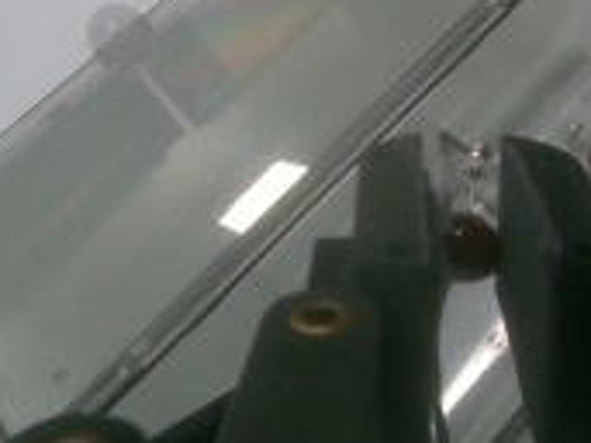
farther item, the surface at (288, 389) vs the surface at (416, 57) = surface at (416, 57)
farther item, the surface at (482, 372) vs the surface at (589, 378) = surface at (482, 372)
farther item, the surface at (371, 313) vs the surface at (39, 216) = surface at (39, 216)
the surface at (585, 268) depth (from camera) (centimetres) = 7.4
